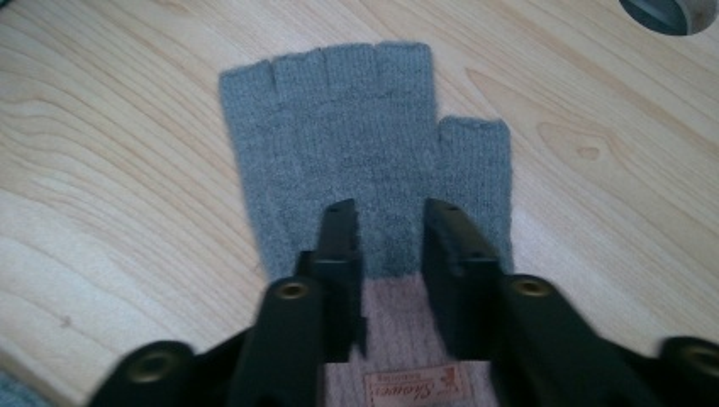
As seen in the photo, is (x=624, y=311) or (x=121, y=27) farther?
(x=121, y=27)

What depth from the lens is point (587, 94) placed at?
0.16 m

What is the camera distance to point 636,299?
0.14m

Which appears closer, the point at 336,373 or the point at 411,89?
the point at 336,373

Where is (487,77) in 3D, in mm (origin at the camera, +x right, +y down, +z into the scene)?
(57, -56, 164)

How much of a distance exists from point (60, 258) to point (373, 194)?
12.1cm

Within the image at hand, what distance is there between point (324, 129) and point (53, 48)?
0.13 m

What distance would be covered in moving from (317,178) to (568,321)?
0.331 ft

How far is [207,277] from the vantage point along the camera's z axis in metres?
0.14

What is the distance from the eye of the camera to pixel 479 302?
0.07m

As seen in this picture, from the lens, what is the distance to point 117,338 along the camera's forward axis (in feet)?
0.43

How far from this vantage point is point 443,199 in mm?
137

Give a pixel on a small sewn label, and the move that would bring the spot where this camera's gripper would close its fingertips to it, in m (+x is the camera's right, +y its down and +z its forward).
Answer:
[416,387], offset (0.011, 0.057, 0.013)

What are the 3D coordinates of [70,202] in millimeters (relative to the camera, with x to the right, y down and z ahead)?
(-114, 0, 144)

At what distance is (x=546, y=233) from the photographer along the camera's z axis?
147mm

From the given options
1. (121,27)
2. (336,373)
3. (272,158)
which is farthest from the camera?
(121,27)

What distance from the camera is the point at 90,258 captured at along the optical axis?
0.455 ft

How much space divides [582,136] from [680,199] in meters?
0.05
